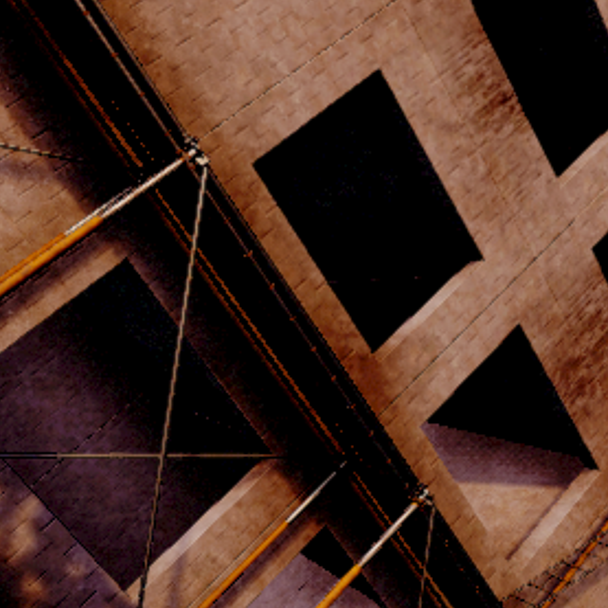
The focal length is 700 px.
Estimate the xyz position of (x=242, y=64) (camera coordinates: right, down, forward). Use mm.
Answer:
(-698, -2640, 7964)

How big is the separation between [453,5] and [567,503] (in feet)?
24.1

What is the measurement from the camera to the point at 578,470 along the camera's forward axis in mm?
11751

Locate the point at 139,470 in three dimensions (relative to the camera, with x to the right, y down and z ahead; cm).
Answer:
(-370, 378, 1543)

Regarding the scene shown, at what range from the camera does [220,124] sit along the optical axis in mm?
7831

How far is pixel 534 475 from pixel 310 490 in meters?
5.55

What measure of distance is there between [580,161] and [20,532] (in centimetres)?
920

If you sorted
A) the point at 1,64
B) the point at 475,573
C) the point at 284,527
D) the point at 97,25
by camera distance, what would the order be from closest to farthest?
the point at 97,25 → the point at 1,64 → the point at 475,573 → the point at 284,527

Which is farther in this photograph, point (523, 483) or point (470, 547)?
point (523, 483)

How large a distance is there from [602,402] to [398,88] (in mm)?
5752

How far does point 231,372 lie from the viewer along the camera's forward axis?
25.9 ft

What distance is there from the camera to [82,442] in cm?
1483

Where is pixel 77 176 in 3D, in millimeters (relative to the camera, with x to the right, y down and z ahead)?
(-2285, -1258, 7071)

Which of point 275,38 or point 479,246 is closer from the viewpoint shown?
point 275,38

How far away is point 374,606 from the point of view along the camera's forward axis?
1161cm

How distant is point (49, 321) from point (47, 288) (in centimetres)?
813

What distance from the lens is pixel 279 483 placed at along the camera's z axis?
26.8 feet

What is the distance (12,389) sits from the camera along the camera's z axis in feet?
46.4

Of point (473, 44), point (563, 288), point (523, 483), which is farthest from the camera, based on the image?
point (523, 483)

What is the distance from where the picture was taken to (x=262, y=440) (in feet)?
26.5

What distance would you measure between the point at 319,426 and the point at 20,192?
410cm

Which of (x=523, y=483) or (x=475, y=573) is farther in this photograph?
(x=523, y=483)

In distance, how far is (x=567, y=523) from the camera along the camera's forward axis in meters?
10.6
